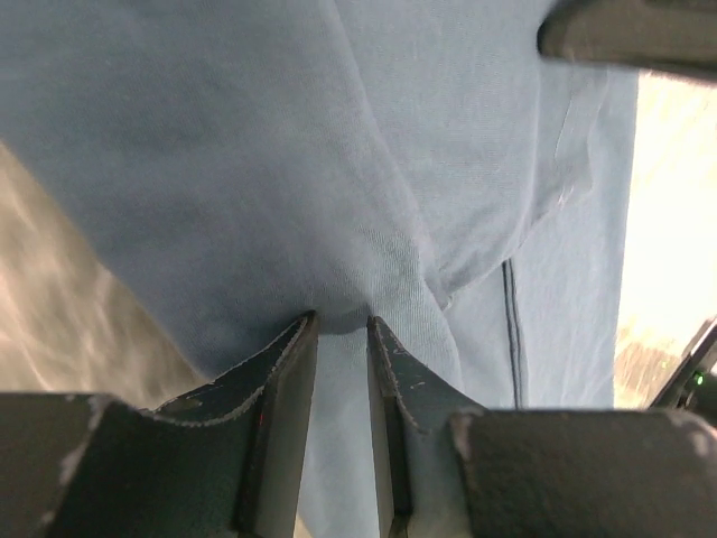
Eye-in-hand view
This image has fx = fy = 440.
the spot at pixel column 482, row 270 range from camera: 19.3 cm
depth difference (the spot at pixel column 183, row 386 farther than the spot at pixel column 230, row 95): 2.1 cm
depth reading for the spot at pixel column 697, row 38: 15.2 cm
the spot at pixel column 655, row 389 camera depth: 48.8 cm
closest between the spot at pixel column 409, row 374 and the spot at pixel column 444, row 201: the spot at pixel column 409, row 374
distance from the spot at pixel column 482, row 270 to the spot at pixel column 230, row 95: 12.9 cm
